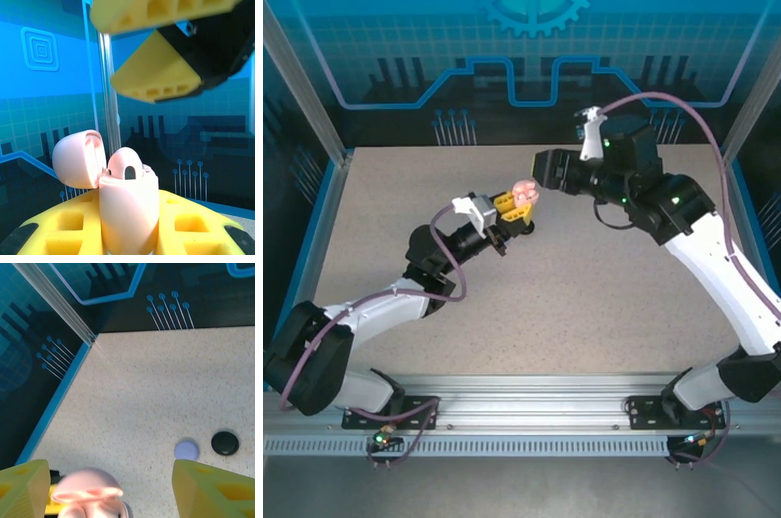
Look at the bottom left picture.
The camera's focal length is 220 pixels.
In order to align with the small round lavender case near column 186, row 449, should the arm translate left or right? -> right
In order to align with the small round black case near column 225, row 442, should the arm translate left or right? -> right
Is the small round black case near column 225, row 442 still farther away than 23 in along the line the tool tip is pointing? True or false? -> False.
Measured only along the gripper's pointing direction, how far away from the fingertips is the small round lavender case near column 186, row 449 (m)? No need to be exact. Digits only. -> 0.29
